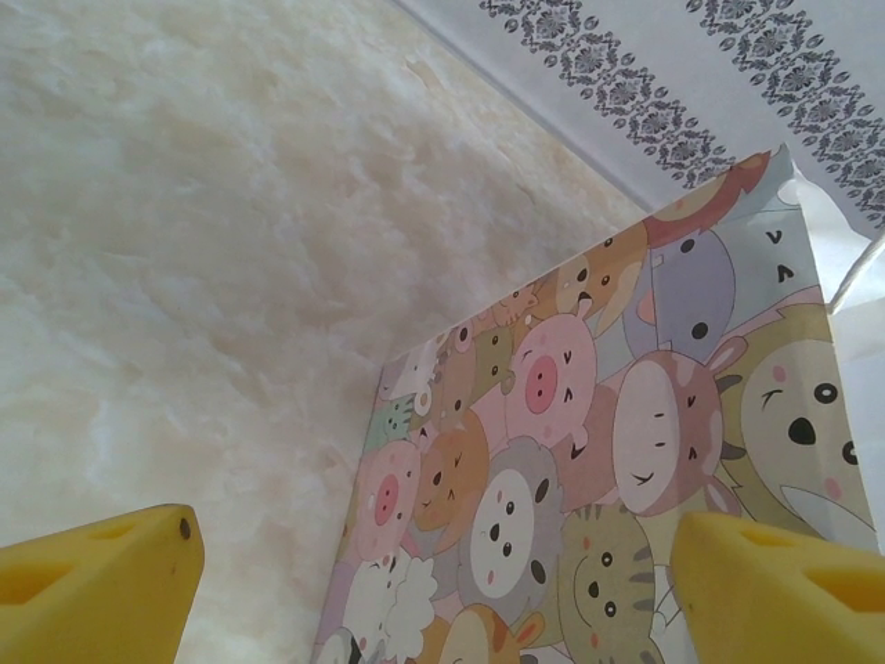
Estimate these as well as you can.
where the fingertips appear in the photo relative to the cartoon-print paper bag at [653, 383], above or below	Below.
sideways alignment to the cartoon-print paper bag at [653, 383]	73 mm right.
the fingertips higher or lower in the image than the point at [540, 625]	Higher.
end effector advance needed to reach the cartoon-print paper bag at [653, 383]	89 mm.
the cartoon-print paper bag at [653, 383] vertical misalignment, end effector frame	23 mm down.
